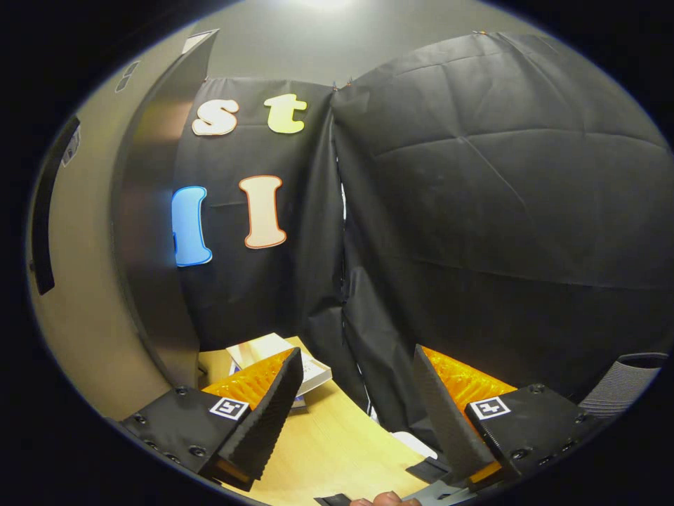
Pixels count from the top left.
How far into the scene is pixel <265, 293>, counting from the camera? Use inches. Answer in JSON.
=> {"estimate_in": 32.3}
Find the difference in distance from the camera, pixel <350, 312> versus pixel <406, 121>. Use inches. Answer in JSON.
=> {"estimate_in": 14.7}
Between pixel <241, 362> and pixel <224, 197>, which is nearer the lens? Answer in JSON.
=> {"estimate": "pixel <241, 362>"}
How far is pixel <250, 283> from where the picture was taken? Use inches. Answer in JSON.
=> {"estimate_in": 30.9}
How far does the camera sit from pixel <307, 243>? Use inches. Answer in JSON.
=> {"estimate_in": 35.1}
Now find how far pixel <265, 293> is from pixel <224, 197>. Use inches. Answer in JSON.
=> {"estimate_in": 16.9}
